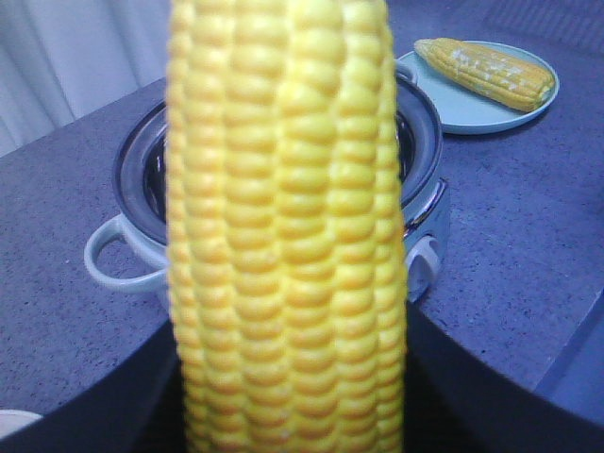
Question: Sliding the camera sideways to centre the white plate at x=466, y=112, which way should it move, left or right?
1. right
2. left
Answer: 1. right

Question: To centre the corn in the next shot, should the wrist yaw left or right?
1. right
2. left
Answer: 1. right

Question: What sign is the corn's horizontal offset from centre if leftward counts as positive, positive or negative?
1. negative
2. positive
Answer: 1. negative

Question: Drag the white plate at x=466, y=112 horizontally toward the nearest side edge of the frame. Which of its sides is at the front, left or right?
1. right
2. left
Answer: 1. right

